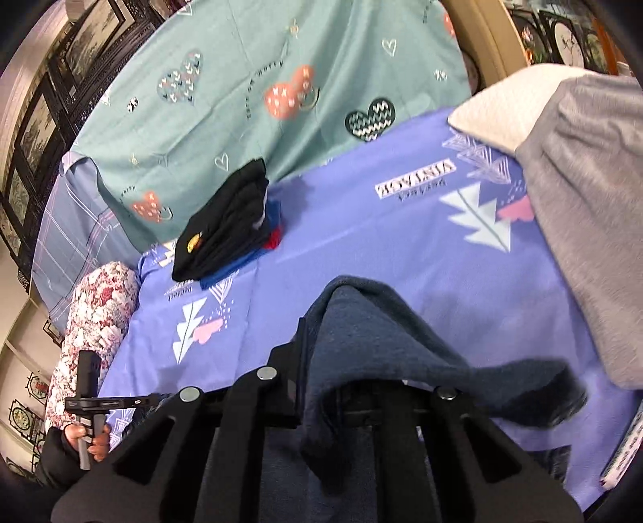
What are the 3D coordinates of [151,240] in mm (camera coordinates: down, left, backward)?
(-86, 653, -808)

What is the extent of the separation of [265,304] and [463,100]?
747mm

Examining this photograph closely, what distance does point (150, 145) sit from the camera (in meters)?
0.558

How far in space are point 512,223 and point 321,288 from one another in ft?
1.034

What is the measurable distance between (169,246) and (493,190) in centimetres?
94.3

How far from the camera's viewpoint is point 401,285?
1.030 ft

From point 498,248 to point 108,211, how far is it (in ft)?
3.453

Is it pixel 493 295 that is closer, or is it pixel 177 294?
pixel 493 295

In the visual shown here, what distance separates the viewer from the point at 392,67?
1.578ft

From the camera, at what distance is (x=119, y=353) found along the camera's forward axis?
0.573m

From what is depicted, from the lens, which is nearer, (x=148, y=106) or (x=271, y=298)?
(x=271, y=298)

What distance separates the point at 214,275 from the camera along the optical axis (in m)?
0.517

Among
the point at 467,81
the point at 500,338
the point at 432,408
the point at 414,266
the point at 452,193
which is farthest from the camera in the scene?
the point at 467,81

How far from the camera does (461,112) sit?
1.370 feet

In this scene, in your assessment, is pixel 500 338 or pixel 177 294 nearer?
pixel 500 338

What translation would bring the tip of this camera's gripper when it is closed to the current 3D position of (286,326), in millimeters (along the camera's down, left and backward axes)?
(58, 49, -230)

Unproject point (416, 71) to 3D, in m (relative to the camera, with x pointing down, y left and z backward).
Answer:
(-0.513, -0.263, -0.478)

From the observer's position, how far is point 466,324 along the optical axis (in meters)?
0.232

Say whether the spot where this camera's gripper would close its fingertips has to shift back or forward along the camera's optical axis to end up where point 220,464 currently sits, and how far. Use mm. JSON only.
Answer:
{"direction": "back", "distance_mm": 90}

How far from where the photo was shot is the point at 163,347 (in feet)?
1.588

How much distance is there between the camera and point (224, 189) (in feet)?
1.608

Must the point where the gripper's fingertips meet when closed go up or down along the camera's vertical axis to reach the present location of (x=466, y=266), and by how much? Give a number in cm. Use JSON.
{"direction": "up", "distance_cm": 3.1}

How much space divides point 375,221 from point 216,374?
37.8 centimetres

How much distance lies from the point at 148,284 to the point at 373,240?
2.536ft

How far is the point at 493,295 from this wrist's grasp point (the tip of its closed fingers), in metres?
0.229

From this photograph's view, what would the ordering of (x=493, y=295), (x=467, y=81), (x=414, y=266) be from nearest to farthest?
(x=493, y=295)
(x=414, y=266)
(x=467, y=81)

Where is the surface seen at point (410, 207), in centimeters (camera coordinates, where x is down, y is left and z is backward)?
(-9.5, -16.1, -40.4)
